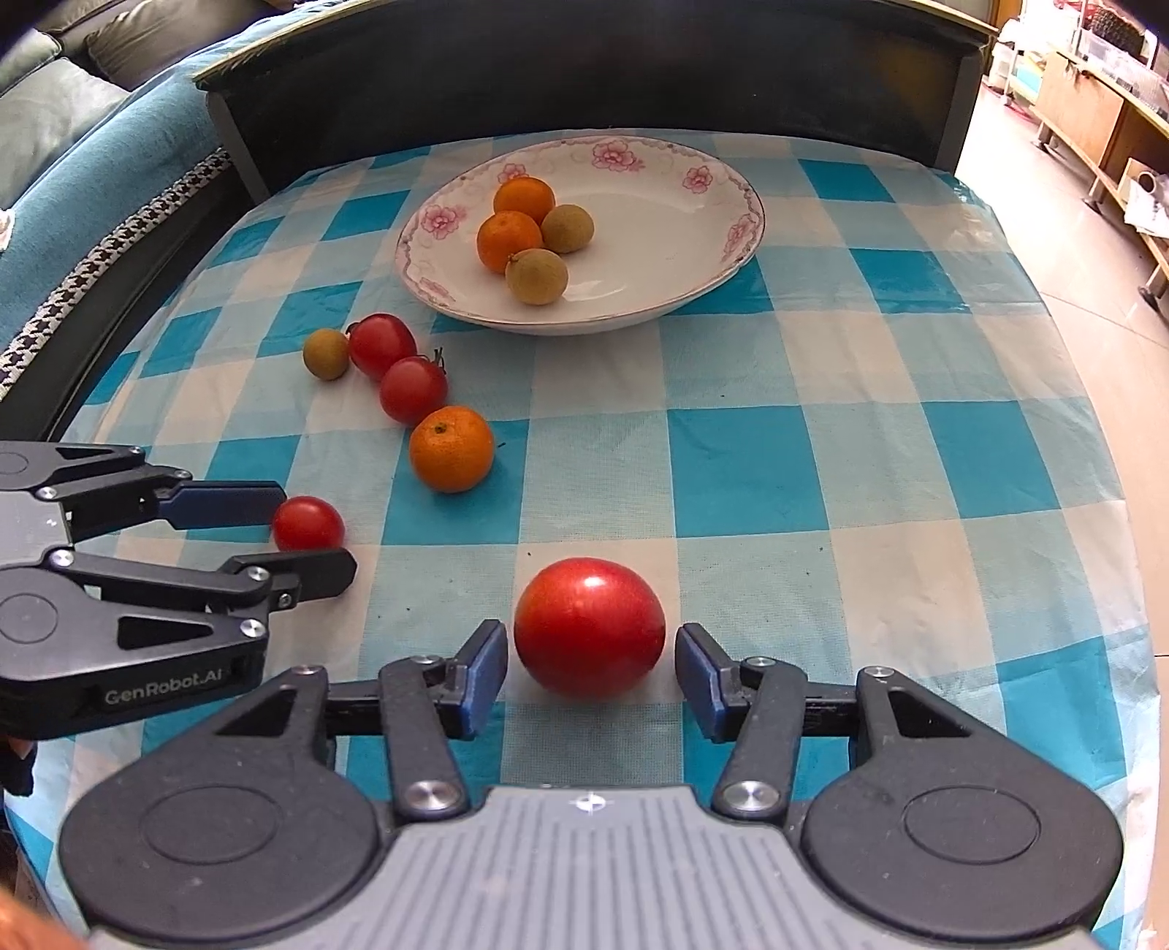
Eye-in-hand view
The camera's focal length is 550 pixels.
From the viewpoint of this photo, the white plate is 10 inches away.
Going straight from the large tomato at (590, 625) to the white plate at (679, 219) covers 9 inches.
